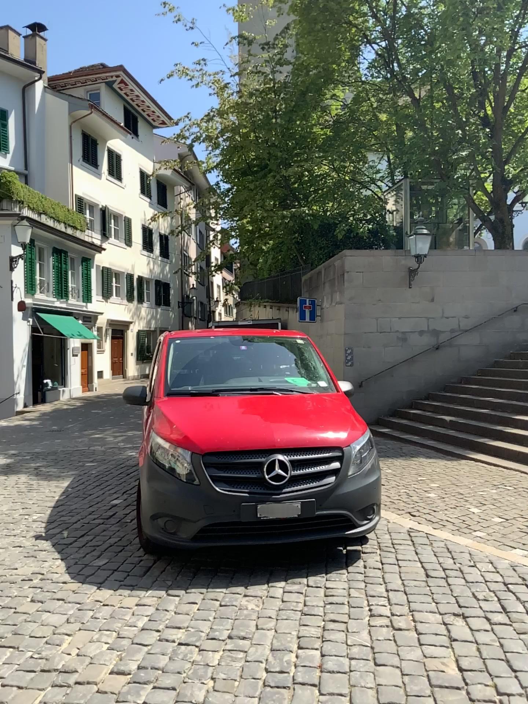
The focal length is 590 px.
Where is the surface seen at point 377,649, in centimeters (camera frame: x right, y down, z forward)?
(57, 154, 301)

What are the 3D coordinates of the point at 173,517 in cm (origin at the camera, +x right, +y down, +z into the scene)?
(-67, 123, 430)

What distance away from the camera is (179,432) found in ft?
13.9

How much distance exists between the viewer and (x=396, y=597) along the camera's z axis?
11.9ft

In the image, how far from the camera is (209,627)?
3.28 metres

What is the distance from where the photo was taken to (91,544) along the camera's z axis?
4.62 meters

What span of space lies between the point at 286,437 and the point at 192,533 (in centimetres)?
103

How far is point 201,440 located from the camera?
4121 millimetres

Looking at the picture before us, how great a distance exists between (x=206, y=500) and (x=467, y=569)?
1879 millimetres

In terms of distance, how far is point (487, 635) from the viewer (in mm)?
3170

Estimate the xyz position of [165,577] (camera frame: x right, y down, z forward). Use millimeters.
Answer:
(-699, 1588, 4086)

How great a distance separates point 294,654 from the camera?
117 inches

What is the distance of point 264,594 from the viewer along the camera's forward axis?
3766mm

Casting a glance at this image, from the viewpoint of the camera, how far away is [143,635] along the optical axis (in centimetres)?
317
